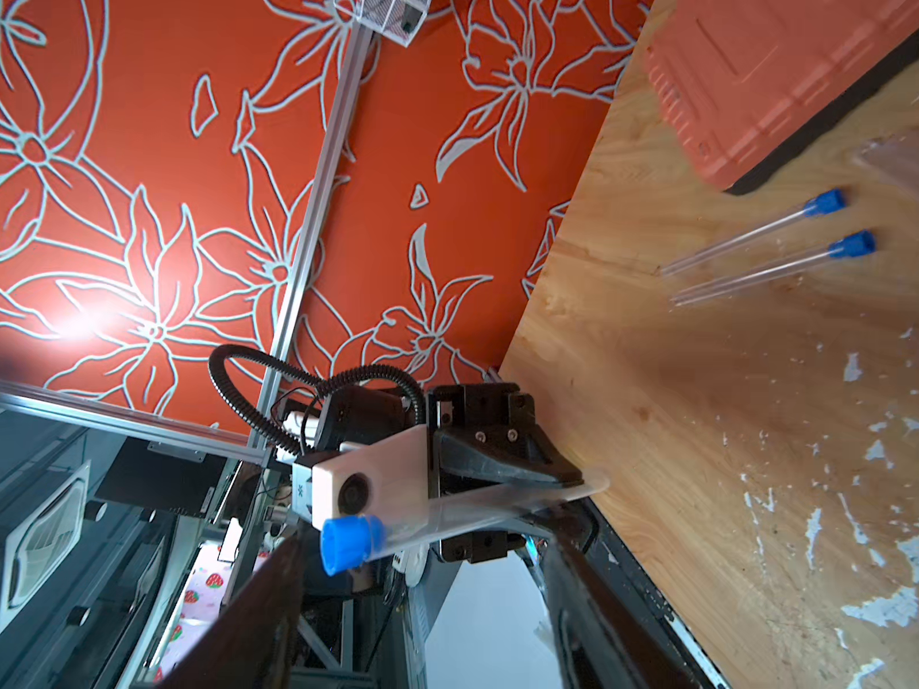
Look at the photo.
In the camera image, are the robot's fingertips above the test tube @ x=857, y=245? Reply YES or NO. NO.
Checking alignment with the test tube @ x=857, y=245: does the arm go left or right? Right.
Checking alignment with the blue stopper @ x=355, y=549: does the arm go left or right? Left.
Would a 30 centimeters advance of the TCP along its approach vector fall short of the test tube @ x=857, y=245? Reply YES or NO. NO.
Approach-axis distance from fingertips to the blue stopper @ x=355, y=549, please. 2.2 centimeters.
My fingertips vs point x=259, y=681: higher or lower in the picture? Higher.
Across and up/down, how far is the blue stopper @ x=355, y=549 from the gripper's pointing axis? Left 2.4 centimeters and down 2.8 centimeters.
